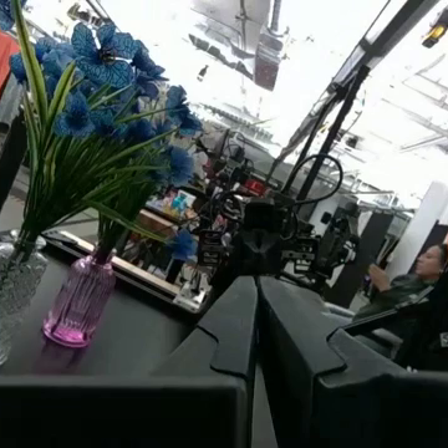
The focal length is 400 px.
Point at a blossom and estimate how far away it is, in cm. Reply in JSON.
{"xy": [102, 64], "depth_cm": 30.5}
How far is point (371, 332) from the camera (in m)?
0.772
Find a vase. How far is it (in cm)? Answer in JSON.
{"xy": [14, 269], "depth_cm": 38.6}
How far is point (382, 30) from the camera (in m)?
2.335
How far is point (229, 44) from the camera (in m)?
5.142
